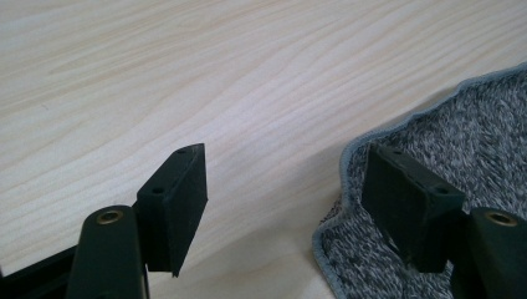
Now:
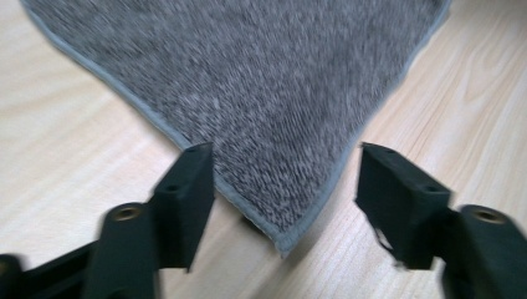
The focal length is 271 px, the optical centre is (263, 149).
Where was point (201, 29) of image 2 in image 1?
hidden
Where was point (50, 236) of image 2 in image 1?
out of view
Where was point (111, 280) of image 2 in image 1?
on the gripper
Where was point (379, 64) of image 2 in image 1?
out of view
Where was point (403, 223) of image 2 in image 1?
on the gripper
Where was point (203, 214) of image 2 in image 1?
on the gripper
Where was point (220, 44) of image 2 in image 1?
hidden
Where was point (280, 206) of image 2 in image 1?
out of view
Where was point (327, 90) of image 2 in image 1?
out of view
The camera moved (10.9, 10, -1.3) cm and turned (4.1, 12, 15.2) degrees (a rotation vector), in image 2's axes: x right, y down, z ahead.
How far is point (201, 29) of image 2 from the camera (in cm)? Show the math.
Match in image 1: hidden, so can't triangulate
Estimated depth ≈ 18.8 cm
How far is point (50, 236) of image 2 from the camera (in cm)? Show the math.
Match in image 1: out of view, so can't triangulate
Estimated depth ≈ 11.4 cm
